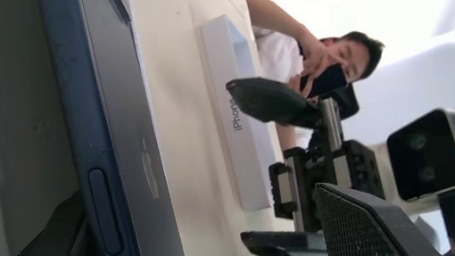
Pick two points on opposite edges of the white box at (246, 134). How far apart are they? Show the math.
True size ≈ 19.4 cm
Edge pixels: (221, 17), (262, 208)
Apparent size = sqrt((262 - 221)^2 + (208 - 17)^2) = 195 px
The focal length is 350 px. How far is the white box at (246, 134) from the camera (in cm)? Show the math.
Depth = focal length * true size / apparent size = 350 * 19.4 / 195 = 34.8 cm
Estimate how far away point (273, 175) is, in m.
0.249
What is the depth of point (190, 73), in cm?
30.9
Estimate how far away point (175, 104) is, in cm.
26.5
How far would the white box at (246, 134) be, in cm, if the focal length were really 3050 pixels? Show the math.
Depth = focal length * true size / apparent size = 3050 * 19.4 / 195 = 303.4 cm
